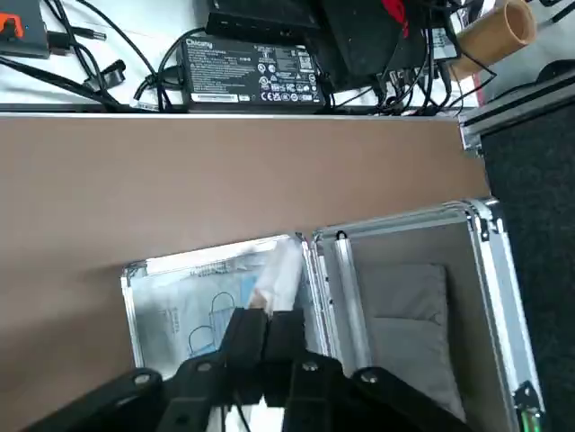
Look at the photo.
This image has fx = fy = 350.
Between point column 372, row 74 and point column 148, row 53, the one more in the foreground is point column 148, row 53.
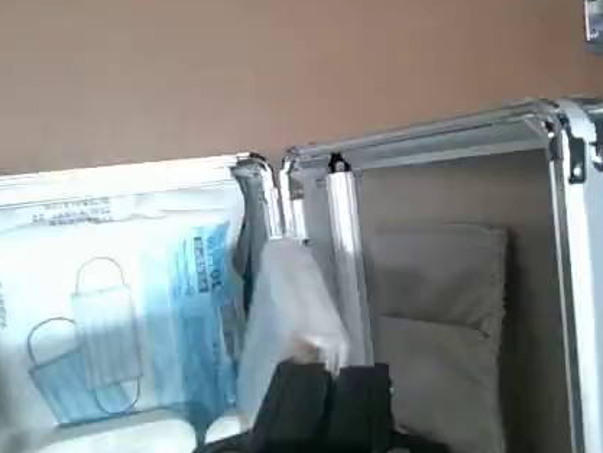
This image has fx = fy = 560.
Between the medical kit lid seen at column 597, row 303 and point column 165, row 264, the one more in the foreground is the medical kit lid seen at column 597, row 303.
